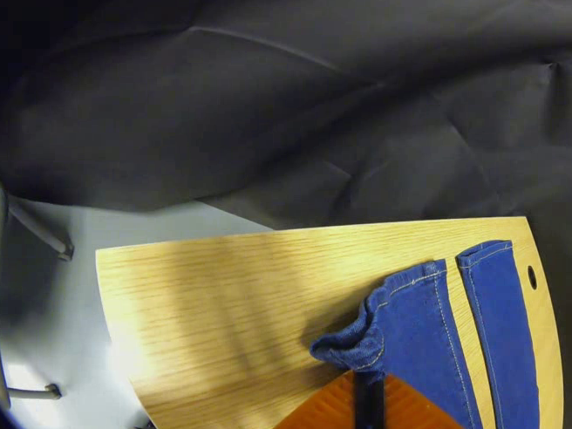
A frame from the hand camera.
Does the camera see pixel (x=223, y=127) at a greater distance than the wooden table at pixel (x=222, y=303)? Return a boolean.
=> True
